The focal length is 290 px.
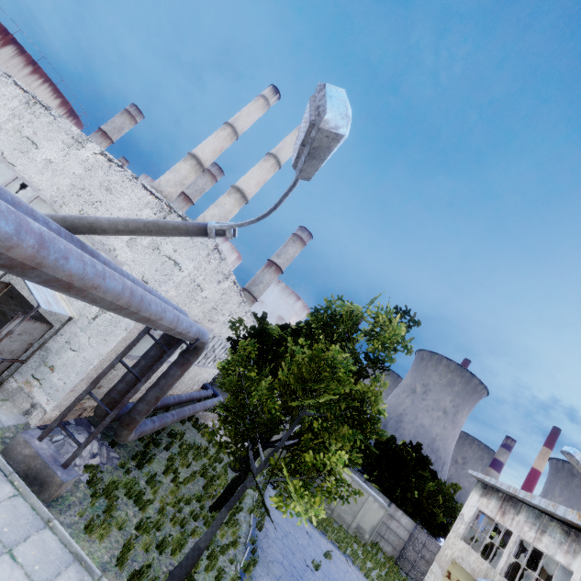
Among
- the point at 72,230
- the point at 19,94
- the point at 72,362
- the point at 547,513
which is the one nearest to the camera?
the point at 72,230

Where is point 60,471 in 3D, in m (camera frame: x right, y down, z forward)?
(-5.74, 4.50, 7.34)

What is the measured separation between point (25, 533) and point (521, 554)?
32421 mm

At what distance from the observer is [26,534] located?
6184 millimetres

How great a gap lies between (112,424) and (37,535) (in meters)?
6.02

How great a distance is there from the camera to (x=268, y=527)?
47.5 feet

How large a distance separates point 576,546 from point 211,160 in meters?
43.5

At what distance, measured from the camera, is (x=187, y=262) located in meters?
10.4

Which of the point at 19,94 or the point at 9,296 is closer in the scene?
the point at 19,94

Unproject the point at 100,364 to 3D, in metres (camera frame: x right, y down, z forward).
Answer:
(-6.22, 2.42, 9.62)

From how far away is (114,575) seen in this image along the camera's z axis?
268 inches

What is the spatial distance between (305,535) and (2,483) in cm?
1588

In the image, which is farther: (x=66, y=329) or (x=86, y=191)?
(x=86, y=191)

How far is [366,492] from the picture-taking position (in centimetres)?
2446

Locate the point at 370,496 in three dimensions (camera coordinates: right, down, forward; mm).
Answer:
(6616, 16979, 24404)

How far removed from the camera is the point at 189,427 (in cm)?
1798

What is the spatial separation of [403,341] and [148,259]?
910cm

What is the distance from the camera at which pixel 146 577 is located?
7.11 meters

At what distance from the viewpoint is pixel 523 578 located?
29445 millimetres

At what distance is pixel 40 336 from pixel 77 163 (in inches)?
266

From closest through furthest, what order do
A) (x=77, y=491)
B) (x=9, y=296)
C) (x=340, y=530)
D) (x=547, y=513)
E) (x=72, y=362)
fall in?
(x=77, y=491), (x=72, y=362), (x=9, y=296), (x=547, y=513), (x=340, y=530)

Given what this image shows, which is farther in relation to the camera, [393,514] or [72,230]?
[393,514]

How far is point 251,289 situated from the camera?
260 feet
